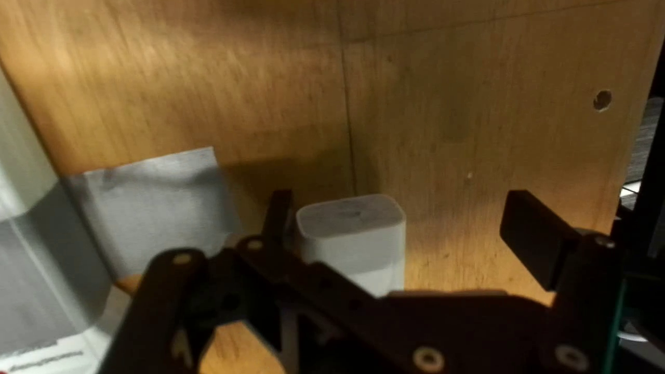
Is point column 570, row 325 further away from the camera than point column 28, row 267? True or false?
False
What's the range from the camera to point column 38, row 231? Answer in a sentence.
It's 119 millimeters away.
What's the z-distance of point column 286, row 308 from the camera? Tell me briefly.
Looks like 96 millimeters.
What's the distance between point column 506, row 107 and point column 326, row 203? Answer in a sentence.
I'd say 95 millimeters.
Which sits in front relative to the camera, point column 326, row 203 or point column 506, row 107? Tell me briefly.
Point column 326, row 203.
